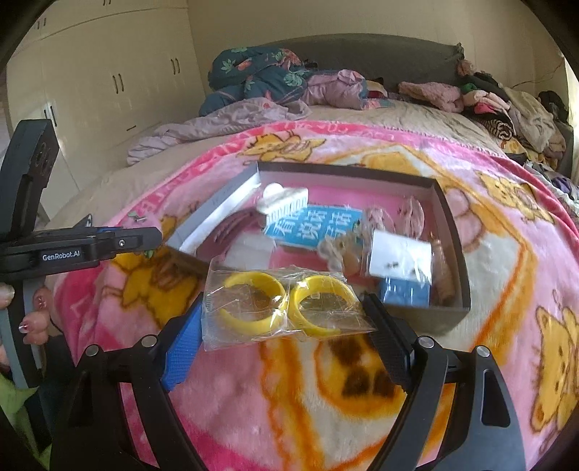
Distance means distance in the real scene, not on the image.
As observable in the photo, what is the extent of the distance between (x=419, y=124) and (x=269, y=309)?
96.3 cm

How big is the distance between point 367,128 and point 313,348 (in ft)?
2.190

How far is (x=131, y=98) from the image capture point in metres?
1.490

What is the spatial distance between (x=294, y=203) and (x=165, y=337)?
23.9 cm

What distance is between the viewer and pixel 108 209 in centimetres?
48.4

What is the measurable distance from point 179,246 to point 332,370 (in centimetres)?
21.3

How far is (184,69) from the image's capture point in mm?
1924

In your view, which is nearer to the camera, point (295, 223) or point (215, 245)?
point (215, 245)

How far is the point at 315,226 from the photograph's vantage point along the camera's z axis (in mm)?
272

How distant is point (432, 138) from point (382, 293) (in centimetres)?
62.5

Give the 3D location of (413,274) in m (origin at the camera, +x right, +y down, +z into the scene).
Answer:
(0.105, 0.030, 0.163)

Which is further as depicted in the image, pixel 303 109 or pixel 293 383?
pixel 303 109

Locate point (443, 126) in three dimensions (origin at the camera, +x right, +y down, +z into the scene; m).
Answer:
(0.682, -0.487, 0.705)

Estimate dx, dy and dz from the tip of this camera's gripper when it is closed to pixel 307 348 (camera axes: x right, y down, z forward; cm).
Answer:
(1.5, 5.3, 3.5)

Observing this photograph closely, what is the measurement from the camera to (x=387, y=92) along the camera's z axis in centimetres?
140.4

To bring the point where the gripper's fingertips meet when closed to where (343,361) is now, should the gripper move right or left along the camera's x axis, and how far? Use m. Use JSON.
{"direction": "right", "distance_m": 0.043}

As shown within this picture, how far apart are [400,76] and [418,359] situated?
2.032 m

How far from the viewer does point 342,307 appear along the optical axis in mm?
107

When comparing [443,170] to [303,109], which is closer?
[443,170]

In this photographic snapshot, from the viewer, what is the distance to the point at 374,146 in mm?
480

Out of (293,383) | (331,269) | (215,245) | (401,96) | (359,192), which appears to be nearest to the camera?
(293,383)

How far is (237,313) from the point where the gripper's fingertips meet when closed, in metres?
0.036

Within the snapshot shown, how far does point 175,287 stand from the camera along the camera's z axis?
9.04 inches

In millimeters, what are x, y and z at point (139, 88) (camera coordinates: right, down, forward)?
(-1537, -1554, 1523)

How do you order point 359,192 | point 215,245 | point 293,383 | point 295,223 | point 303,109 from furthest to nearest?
point 303,109
point 359,192
point 295,223
point 215,245
point 293,383

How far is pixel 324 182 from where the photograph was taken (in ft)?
1.143

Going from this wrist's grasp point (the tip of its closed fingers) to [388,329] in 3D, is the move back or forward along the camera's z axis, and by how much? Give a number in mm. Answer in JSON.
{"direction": "back", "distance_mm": 47}
